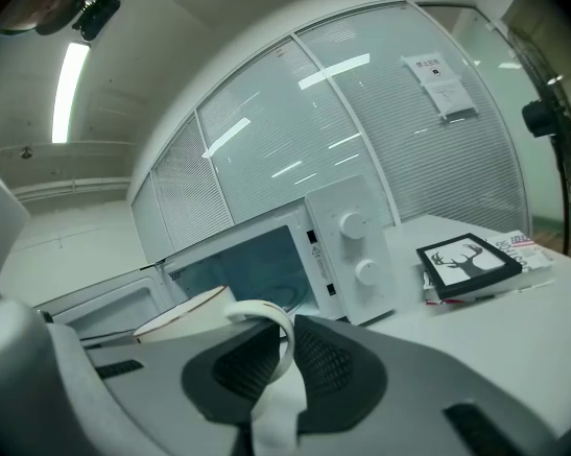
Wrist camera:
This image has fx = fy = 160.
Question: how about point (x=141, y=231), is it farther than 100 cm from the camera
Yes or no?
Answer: Yes

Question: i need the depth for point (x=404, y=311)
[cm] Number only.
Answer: 22.3

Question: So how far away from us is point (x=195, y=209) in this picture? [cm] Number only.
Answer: 140.6

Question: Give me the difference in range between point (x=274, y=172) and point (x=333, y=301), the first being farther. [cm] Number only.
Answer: 77.3

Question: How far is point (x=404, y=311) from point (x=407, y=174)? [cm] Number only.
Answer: 83.2

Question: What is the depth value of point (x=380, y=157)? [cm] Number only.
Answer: 78.0

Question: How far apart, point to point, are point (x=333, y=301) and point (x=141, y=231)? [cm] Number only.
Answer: 306.5

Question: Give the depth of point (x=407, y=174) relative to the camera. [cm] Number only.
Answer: 73.8

